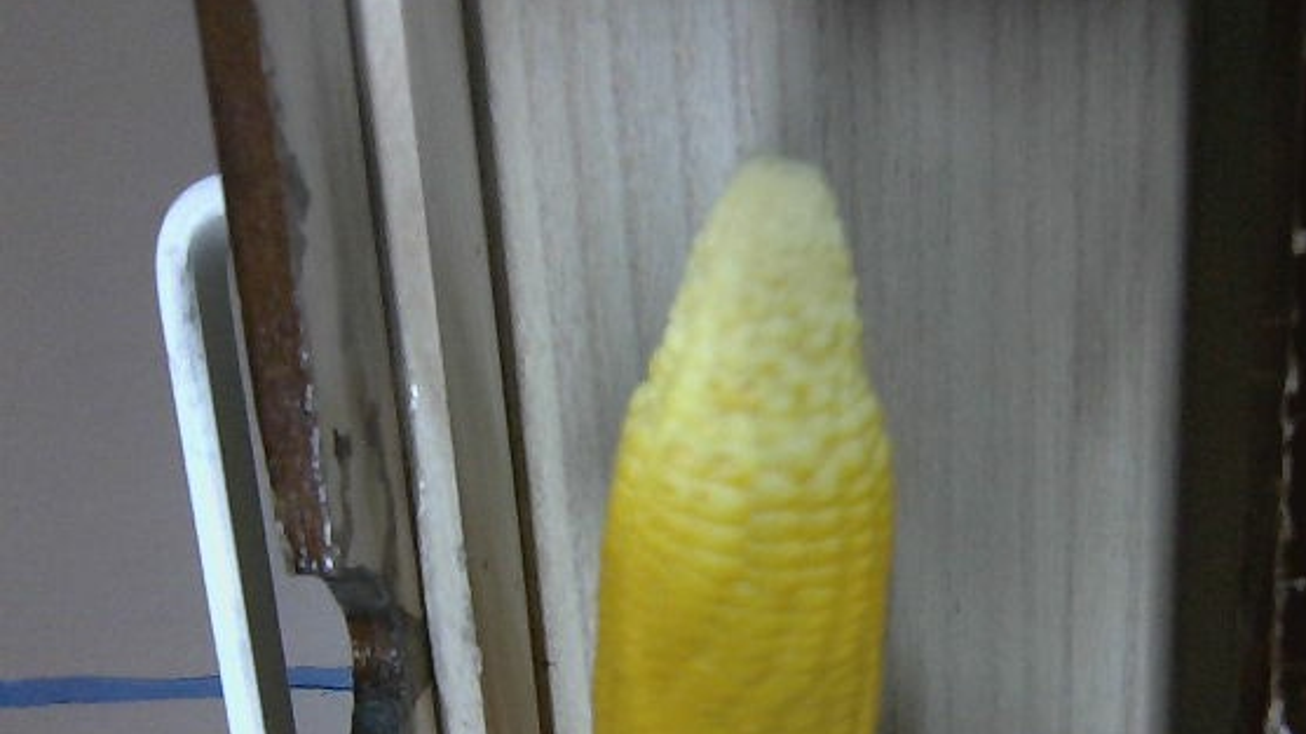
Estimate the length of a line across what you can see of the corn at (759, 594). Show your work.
Actual size ~ 3.8 cm
Opposite edges: (601, 583), (884, 603)
Apparent size = sqrt((884 - 601)**2 + (603 - 583)**2) = 284 px
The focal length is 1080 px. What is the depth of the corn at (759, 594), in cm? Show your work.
Depth = focal length * actual size / apparent size = 1080 * 3.8 / 284 = 14.5 cm
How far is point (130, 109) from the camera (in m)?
0.34
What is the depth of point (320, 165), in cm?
13.8
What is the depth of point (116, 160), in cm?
34.0
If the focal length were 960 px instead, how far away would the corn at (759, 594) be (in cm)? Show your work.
Depth = focal length * actual size / apparent size = 960 * 3.8 / 284 = 12.8 cm
